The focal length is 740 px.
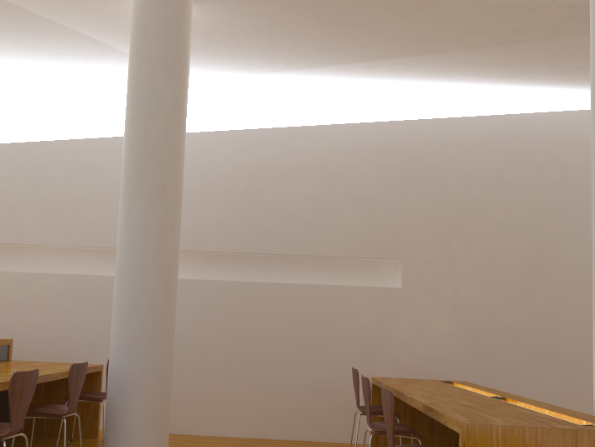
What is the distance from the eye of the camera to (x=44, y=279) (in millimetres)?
6677

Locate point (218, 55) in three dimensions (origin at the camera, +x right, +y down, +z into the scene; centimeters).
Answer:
(-67, -142, 631)

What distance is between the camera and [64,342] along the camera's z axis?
260 inches

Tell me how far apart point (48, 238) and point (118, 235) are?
6.89 ft

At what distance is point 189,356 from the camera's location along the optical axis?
6597 mm

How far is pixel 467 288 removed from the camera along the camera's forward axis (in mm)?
6723

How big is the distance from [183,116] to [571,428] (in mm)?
3217

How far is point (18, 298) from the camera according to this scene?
21.8ft

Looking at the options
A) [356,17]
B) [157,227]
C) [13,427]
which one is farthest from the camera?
[356,17]

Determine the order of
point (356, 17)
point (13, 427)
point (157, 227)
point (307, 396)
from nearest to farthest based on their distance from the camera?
point (13, 427), point (157, 227), point (356, 17), point (307, 396)

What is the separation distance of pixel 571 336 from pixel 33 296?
483 cm

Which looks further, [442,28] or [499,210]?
[499,210]

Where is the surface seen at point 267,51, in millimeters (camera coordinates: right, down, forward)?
(-248, -1417, 6175)

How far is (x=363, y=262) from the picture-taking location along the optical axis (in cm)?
696

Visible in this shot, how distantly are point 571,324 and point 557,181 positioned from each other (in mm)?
1285

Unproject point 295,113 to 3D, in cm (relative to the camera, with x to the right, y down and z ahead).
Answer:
(-2, -104, 706)

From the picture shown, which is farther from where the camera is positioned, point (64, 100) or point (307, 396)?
point (64, 100)

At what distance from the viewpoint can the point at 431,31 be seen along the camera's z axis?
5657mm

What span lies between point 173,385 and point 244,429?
739mm

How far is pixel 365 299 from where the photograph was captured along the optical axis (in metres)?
6.70

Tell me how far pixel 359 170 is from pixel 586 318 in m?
2.38

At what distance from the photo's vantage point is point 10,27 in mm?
5977

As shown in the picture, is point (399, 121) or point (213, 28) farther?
point (399, 121)
